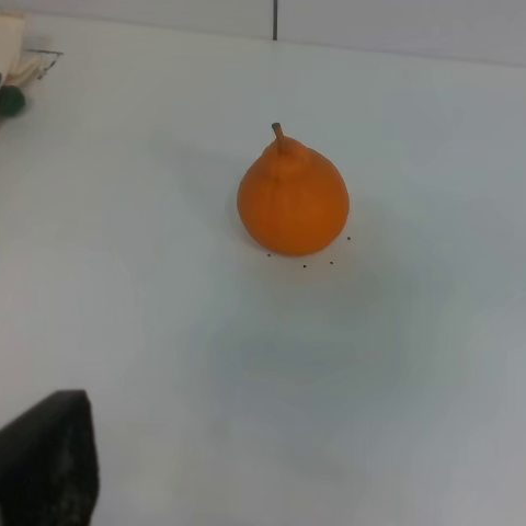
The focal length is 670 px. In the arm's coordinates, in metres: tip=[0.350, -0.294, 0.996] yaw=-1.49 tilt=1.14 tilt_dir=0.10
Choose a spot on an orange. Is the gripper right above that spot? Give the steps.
Orange: at (292, 203)
Spot straight below the gripper: below the image
Error right in the image: about -0.015 m
Error up in the image: about 0.279 m
Image right, in the arm's axes = (cos(yaw), sin(yaw)) = (cos(-1.49), sin(-1.49)) = (0.081, -0.997)
Image up, in the arm's axes = (-sin(yaw), cos(yaw)) = (0.997, 0.081)
Move = error right * image right + error up * image up = -0.015 * (0.081, -0.997) + 0.279 * (0.997, 0.081) = (0.277, 0.038) m
Target = tip + move = (0.350, -0.294) + (0.277, 0.038) = (0.627, -0.256) m
Length of the move = sqrt(0.277^2 + 0.038^2) = 0.280 m
Lined up (within 0.02 m)? 0.280 >= 0.02, so no
